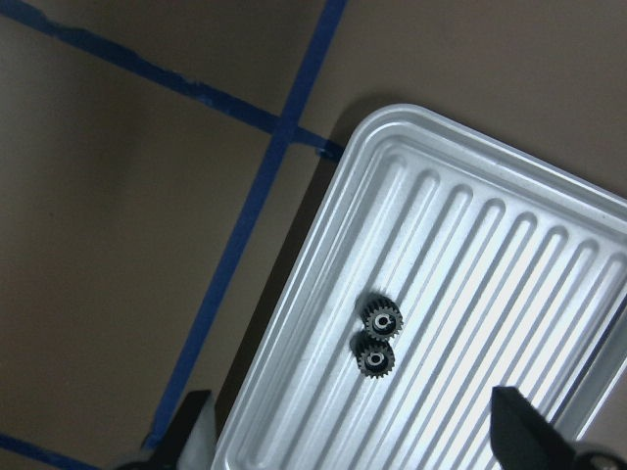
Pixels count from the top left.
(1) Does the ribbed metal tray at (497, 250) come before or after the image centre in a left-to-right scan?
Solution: after
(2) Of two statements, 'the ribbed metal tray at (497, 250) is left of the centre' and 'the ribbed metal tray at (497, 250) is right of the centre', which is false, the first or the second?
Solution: the first
